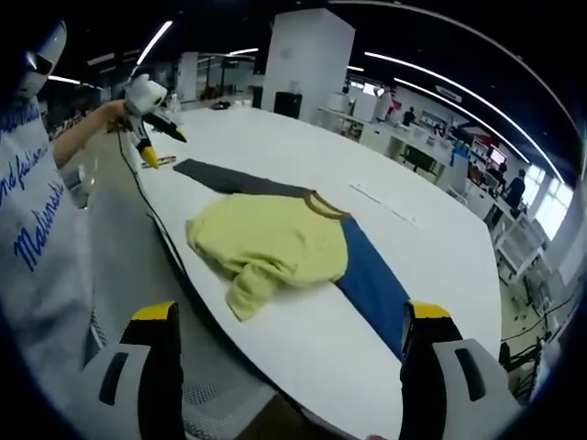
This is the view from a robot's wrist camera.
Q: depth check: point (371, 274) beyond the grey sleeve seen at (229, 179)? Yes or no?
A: No
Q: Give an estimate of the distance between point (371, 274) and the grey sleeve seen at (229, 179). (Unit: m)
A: My estimate is 0.459 meters.
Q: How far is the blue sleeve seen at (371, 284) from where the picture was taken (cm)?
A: 34.3 centimeters or so.
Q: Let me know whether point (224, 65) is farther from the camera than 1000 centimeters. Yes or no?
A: No
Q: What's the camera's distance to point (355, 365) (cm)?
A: That's 22.1 centimeters.
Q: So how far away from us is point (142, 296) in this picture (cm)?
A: Looks like 24.4 centimeters.
